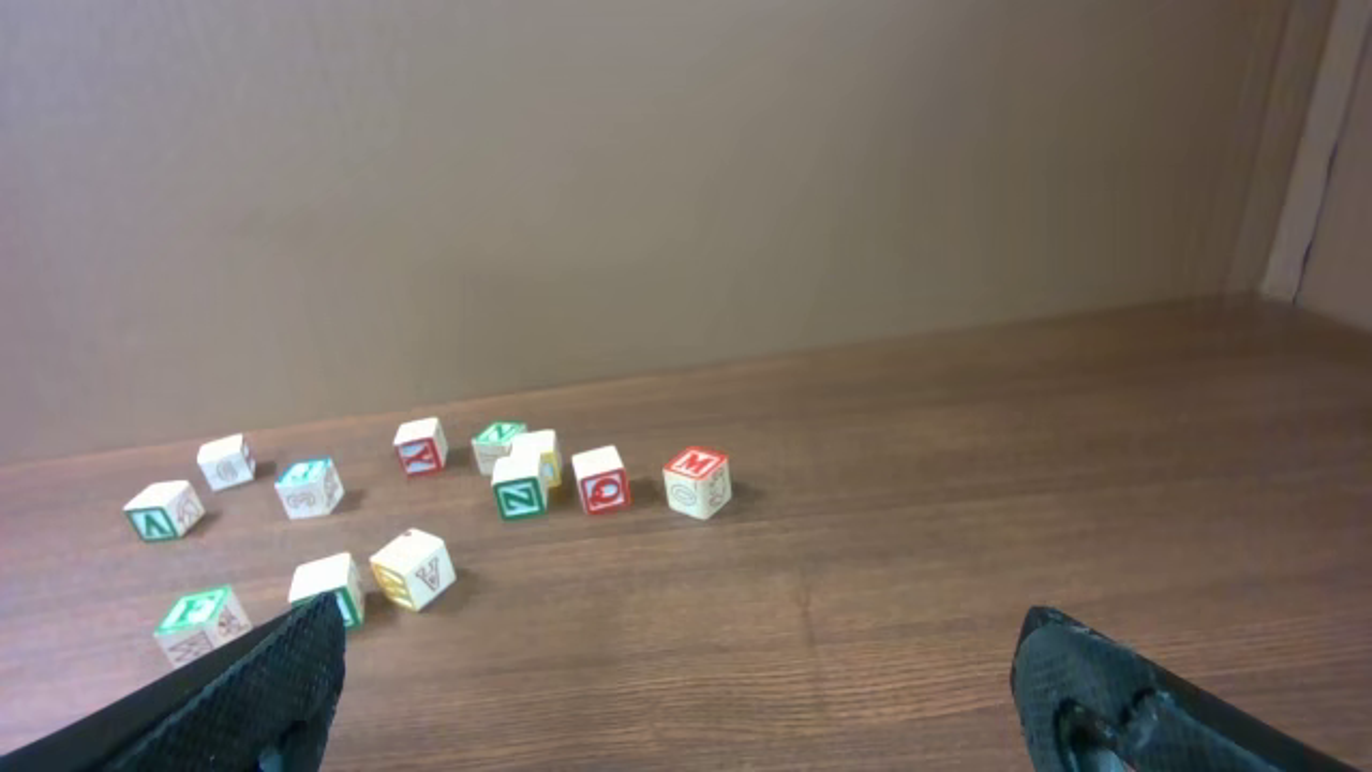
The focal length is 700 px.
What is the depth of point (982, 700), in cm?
29.0
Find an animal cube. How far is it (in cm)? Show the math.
Pixel: (412, 565)
Endpoints: (384, 592), (445, 545)
Span in the image = √((445 - 384)² + (592 - 545)²) = 77 px
Physical span ≈ 4.3 cm
Distance from the camera = focal length × physical span / span in the image = 700 × 4.3 / 77 = 39.1 cm
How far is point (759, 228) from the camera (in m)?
0.591
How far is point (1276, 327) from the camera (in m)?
0.559
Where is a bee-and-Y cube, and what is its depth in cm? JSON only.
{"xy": [206, 618], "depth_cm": 36.0}
